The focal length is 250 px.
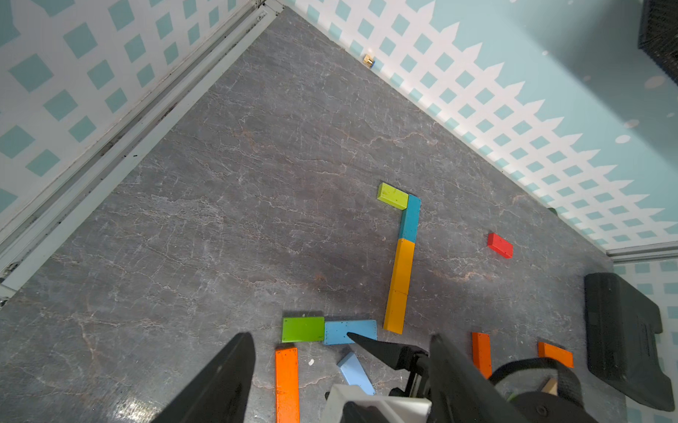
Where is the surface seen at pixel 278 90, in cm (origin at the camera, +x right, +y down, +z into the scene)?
(-11.4, -21.3, 46.3)

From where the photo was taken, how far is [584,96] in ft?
1.59

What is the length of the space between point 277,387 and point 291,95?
0.45 metres

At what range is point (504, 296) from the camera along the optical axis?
53.3 centimetres

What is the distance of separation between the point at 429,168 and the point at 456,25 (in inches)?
10.26

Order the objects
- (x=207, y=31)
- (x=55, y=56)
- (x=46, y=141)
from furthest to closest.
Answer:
(x=207, y=31) → (x=46, y=141) → (x=55, y=56)

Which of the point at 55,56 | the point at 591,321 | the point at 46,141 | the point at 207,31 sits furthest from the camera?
the point at 591,321

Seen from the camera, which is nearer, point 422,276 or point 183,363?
point 183,363

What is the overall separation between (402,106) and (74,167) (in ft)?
1.94

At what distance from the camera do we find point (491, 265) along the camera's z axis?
54.4 centimetres

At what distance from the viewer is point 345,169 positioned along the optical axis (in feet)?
1.54

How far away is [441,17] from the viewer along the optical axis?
1.547 ft

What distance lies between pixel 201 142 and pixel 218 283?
20.4 centimetres

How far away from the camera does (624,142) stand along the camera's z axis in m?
0.53

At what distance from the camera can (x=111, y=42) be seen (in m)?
0.32

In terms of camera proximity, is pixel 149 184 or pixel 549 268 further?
pixel 549 268

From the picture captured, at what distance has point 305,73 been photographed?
498 mm

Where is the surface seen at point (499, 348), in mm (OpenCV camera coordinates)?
(316, 254, 490)

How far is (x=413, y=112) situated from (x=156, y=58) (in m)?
0.51

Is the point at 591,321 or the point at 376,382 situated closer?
the point at 376,382

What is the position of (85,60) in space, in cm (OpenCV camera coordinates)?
(-31.0, -17.2, 30.0)

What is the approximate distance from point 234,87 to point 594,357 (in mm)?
938

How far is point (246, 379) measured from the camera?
0.10m
